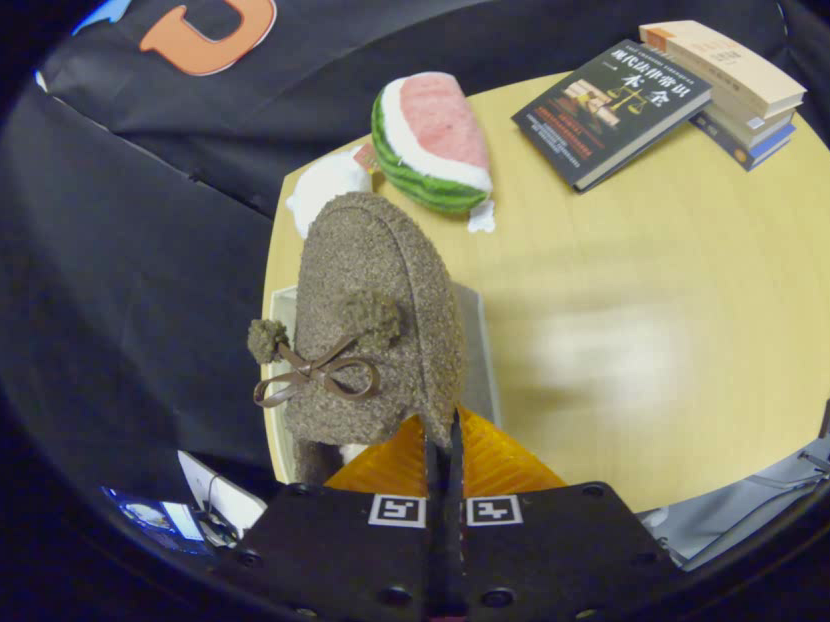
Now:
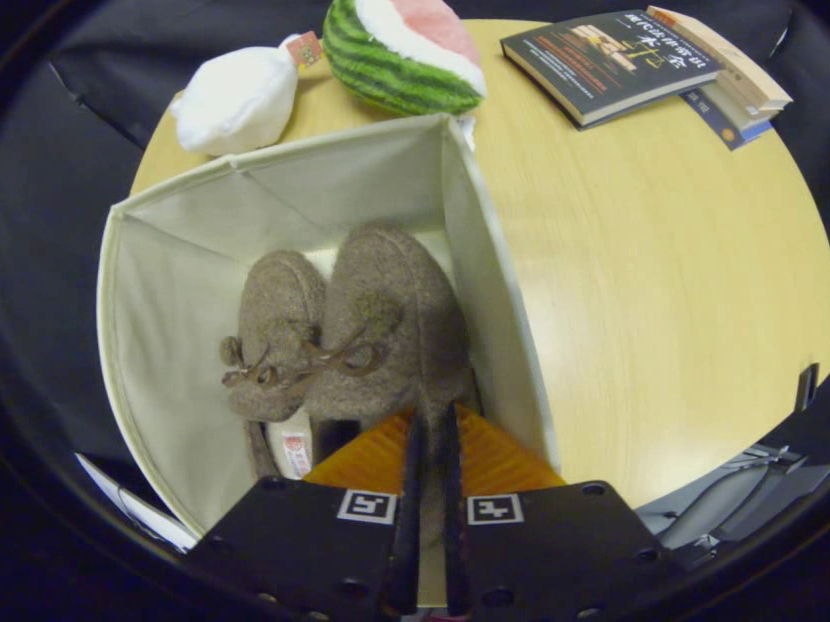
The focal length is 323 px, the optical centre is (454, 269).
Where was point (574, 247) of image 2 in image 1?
[565, 298]
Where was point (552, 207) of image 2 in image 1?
[550, 267]
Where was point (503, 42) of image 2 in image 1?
[513, 119]
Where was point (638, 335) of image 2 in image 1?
[615, 365]
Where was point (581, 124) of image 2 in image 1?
[580, 188]
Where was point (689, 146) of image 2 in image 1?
[694, 180]
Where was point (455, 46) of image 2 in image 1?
[457, 156]
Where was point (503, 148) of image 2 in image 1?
[517, 223]
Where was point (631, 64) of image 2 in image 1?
[614, 117]
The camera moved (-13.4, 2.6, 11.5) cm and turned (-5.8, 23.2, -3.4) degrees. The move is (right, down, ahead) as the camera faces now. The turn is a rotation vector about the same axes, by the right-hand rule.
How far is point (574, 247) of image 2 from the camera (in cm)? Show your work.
In image 1: (565, 298)
Lens distortion: small
Without the rotation = (565, 298) rotated by (5.8, -23.2, 3.4) degrees = (429, 267)
Parallax in x = 429 - 574 = -145 px
Pixels from centre = 429 - 454 = -25 px
Depth = (focal length * move right - pixels from centre * move ahead) / parallax = (323 * (-13.4) - (-25) * 11.5) / (-145) = (-4328.2 - (-287.5)) / (-145) = -4040.7 / (-145) = 27.9 cm
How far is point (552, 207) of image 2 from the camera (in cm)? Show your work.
In image 1: (550, 267)
Lens distortion: too large to triangulate
Depth ≈ 28.9 cm
